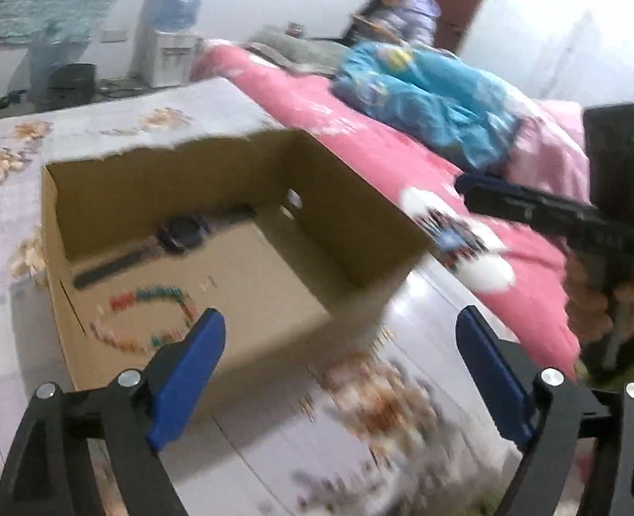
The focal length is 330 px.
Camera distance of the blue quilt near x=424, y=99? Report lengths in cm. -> Roughly 70.1 cm.
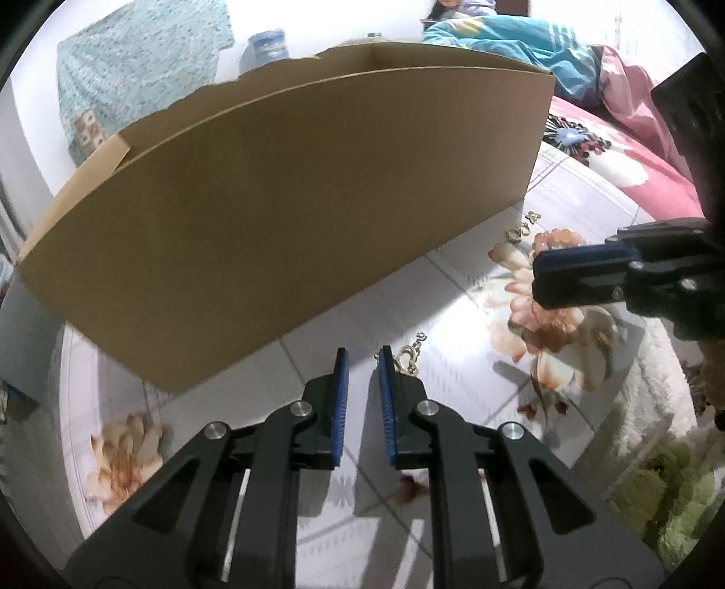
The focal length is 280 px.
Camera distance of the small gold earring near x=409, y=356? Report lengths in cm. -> Roughly 13.3 cm.
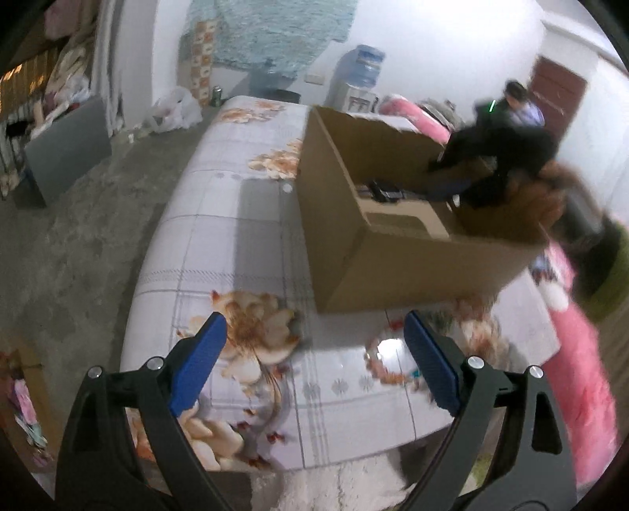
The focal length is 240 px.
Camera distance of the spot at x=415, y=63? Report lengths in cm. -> Roughly 154.8 cm.
